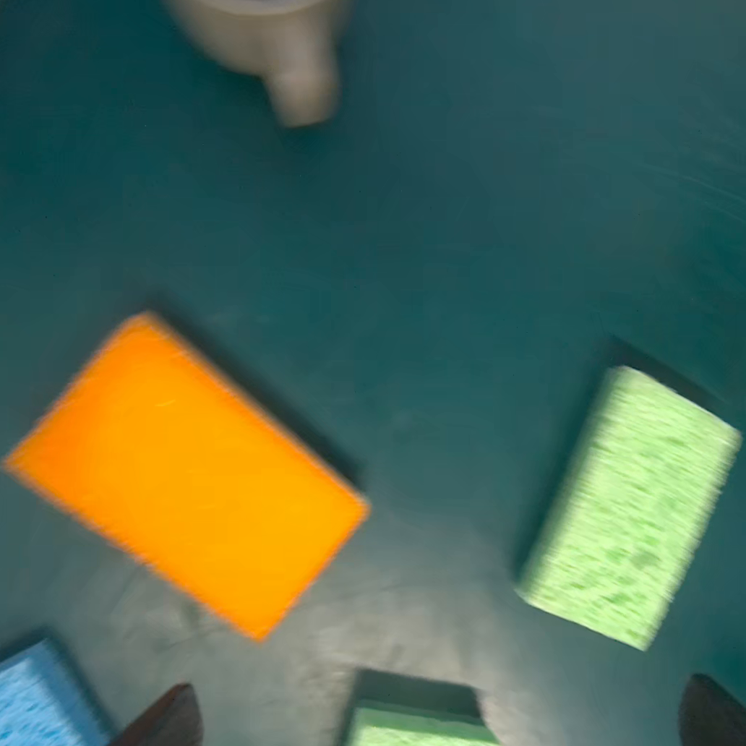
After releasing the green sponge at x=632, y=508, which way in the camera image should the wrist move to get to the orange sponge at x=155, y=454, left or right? left
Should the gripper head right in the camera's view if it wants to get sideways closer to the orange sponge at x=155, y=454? no
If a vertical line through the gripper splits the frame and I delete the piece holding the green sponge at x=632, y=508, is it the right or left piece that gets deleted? right
